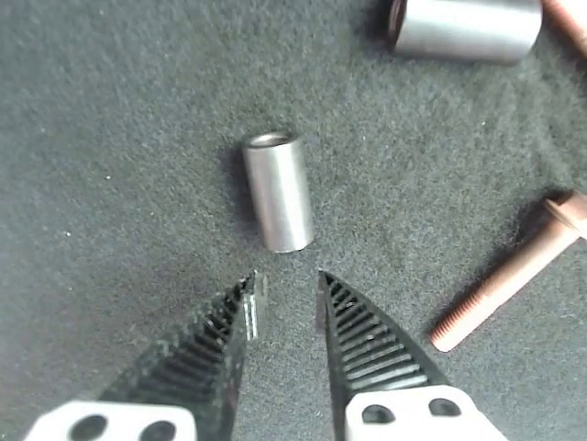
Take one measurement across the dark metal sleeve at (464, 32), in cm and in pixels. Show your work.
Actual size ~ 3.7 cm
Endpoints: (389, 32), (537, 32)
Size in the image = 537 - 389 = 148 px
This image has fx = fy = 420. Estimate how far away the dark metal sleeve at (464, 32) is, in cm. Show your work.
Distance from the camera = focal length * actual size / size in the image = 420 * 3.7 / 148 = 10.5 cm
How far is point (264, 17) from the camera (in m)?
0.116
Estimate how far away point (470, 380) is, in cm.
18.4
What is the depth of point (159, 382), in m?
0.085
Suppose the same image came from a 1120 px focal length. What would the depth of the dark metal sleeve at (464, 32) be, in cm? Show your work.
Distance from the camera = focal length * actual size / size in the image = 1120 * 3.7 / 148 = 28.0 cm
